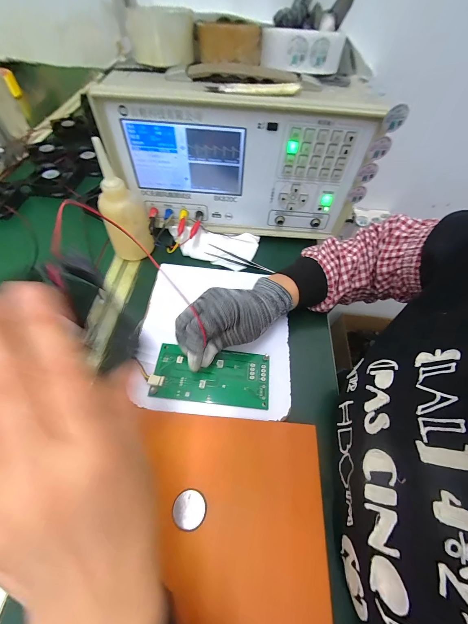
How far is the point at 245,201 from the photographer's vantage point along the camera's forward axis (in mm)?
395

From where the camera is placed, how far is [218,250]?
1.355 feet

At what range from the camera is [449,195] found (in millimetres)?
545

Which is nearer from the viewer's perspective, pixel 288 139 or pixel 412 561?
pixel 412 561

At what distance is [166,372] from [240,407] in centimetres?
9.5

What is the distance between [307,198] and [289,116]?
0.376 ft

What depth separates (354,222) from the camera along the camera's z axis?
0.589 m

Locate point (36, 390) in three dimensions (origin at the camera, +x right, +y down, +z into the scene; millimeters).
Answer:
(-84, 33, 107)

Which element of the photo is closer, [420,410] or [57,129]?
[420,410]

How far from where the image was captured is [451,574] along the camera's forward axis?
142 millimetres

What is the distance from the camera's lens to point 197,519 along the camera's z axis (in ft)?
0.731

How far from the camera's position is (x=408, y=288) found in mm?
307

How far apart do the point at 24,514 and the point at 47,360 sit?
0.192 feet

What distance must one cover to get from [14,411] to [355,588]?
258mm

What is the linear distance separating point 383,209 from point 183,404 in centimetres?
61.6

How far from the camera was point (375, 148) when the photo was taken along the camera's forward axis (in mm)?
313

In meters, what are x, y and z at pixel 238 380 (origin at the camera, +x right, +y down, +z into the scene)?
(0.005, 0.080, 0.296)

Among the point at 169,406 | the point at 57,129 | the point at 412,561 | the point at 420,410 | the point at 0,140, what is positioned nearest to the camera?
the point at 412,561

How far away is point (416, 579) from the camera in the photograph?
0.152 meters

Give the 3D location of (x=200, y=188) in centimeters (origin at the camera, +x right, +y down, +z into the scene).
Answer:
(-5.1, -18.7, 38.1)

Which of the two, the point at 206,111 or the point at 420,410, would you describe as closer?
the point at 420,410

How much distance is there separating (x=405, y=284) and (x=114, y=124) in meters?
0.412

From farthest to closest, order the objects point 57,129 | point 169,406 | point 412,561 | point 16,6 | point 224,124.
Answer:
point 57,129, point 16,6, point 224,124, point 169,406, point 412,561
